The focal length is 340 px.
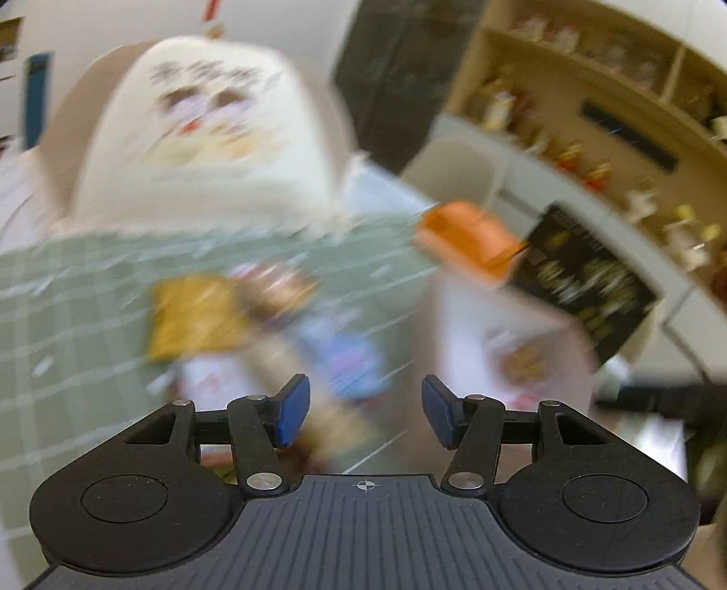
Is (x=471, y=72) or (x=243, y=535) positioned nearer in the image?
(x=243, y=535)

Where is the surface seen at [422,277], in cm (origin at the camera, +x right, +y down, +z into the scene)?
(7.9, -2.4, 45.1)

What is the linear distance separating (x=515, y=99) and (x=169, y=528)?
1.675 meters

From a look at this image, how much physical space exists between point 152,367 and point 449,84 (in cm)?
154.4

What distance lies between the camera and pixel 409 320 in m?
0.367

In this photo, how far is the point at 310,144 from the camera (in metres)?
0.431

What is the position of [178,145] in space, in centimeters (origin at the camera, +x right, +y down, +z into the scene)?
(-22.3, -18.2, 34.1)

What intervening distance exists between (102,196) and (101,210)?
1.7 centimetres

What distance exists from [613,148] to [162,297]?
1.549 metres

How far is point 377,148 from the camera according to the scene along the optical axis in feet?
5.390

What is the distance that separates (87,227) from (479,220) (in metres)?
0.529

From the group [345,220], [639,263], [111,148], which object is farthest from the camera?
[639,263]

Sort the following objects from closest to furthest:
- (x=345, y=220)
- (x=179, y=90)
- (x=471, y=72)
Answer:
(x=179, y=90) < (x=345, y=220) < (x=471, y=72)

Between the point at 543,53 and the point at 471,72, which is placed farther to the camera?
the point at 471,72

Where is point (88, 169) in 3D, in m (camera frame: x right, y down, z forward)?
(-0.327, -0.151, 0.287)

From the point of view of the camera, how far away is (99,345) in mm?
213

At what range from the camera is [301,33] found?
1440mm

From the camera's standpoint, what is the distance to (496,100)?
119.7 cm

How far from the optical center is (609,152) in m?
1.048

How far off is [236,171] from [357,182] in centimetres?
33.7

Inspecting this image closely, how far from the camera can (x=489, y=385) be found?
327 millimetres

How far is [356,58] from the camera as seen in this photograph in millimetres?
1573

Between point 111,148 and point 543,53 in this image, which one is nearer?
point 111,148
